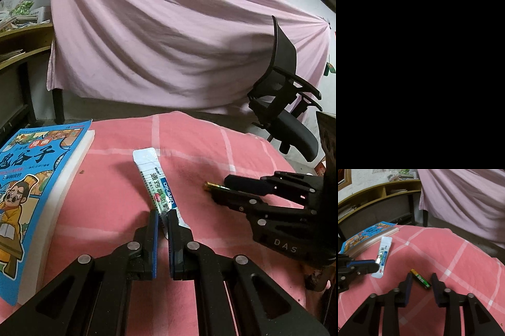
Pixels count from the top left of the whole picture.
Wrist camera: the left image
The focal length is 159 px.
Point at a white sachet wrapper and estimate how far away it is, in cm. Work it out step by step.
Position in the image: (157, 183)
Edges: (149, 195), (168, 186)
Span in the image = sqrt((168 - 149)^2 + (195 - 186)^2) = 21 px
Actual span: about 1.7 cm
Distance = focal length * actual span / span in the image = 159 * 1.7 / 21 = 12.9 cm
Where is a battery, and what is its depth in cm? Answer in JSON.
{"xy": [210, 185], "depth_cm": 15.5}
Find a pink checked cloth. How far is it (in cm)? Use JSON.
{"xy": [113, 191], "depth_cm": 13.2}
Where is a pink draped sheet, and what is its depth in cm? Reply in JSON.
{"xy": [173, 52], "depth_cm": 62.4}
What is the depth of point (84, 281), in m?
0.048
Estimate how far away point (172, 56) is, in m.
0.642
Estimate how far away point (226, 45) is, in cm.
57.4
